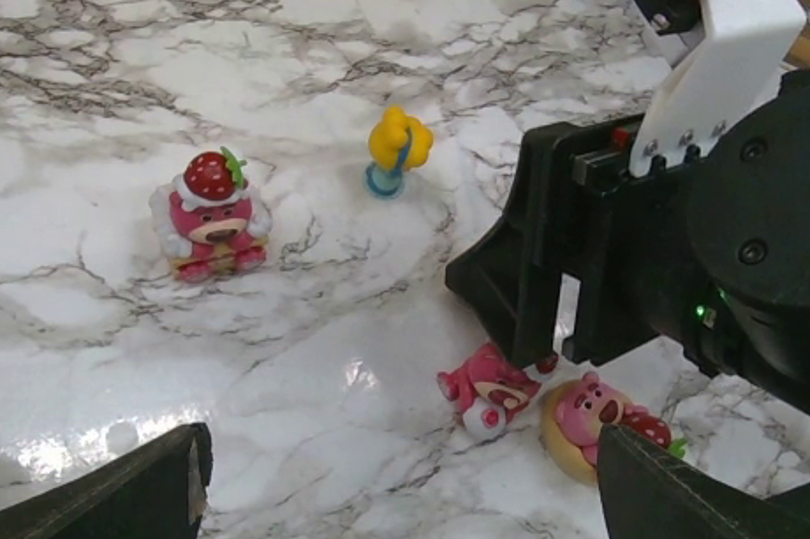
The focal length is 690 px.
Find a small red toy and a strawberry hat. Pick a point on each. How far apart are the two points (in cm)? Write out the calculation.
Small red toy: at (486, 390), depth ≈ 33.6 cm
Strawberry hat: at (212, 180), depth ≈ 29.1 cm
Gap across the image ≈ 15.0 cm
Depth gap = 33.6 - 29.1 = 4.5 cm
Straight-line distance = √(gap across the image² + depth gap²) = √(15.0² + 4.5²) = 15.7 cm
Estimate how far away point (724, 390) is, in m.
0.427
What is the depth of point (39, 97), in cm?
34.6
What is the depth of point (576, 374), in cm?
39.7
